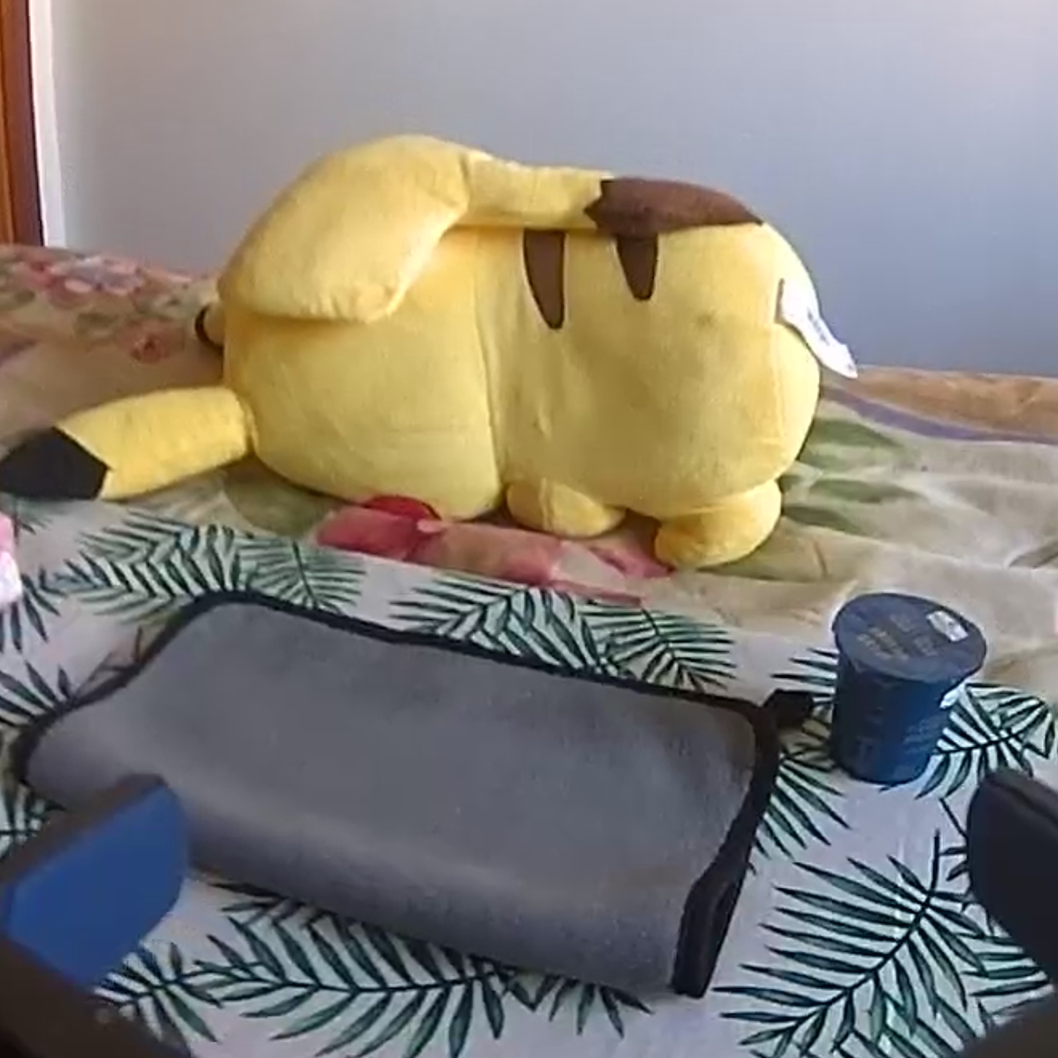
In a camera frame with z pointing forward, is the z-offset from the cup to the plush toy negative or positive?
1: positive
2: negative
1: positive
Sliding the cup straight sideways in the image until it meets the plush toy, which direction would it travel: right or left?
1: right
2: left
2: left
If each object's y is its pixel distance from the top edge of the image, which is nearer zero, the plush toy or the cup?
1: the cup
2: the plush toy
2: the plush toy
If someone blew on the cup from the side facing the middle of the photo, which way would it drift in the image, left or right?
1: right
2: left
1: right
